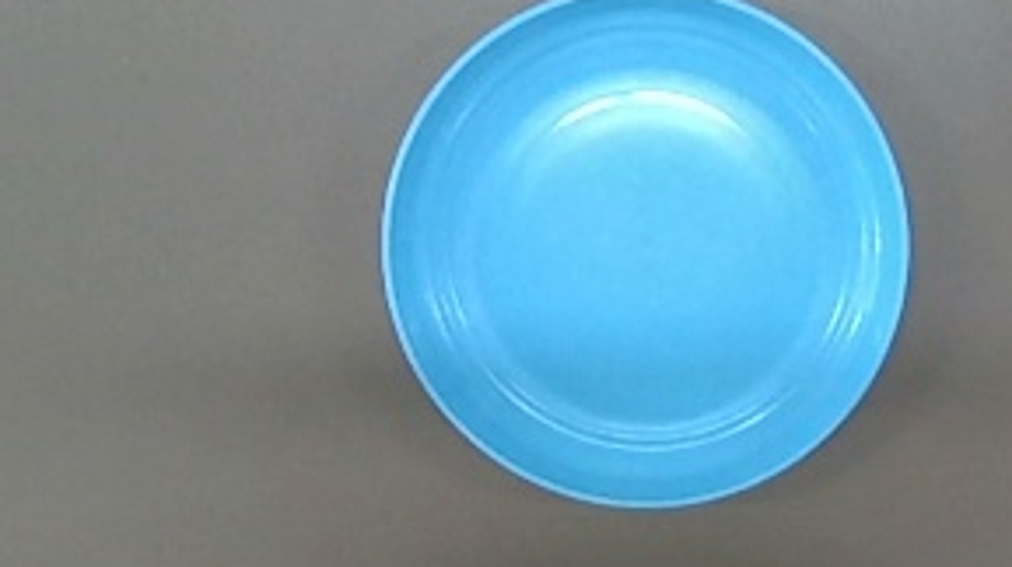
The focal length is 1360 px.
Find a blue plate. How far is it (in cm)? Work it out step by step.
Pixel: (646, 243)
Edge pixels: (383, 246), (908, 246)
Apparent size = 908 - 383 = 525 px
Actual size ≈ 19.7 cm
Distance from the camera = focal length × actual size / apparent size = 1360 × 19.7 / 525 = 51.0 cm
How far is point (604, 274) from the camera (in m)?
0.529
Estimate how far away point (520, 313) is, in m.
0.531
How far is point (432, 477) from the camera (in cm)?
55.5
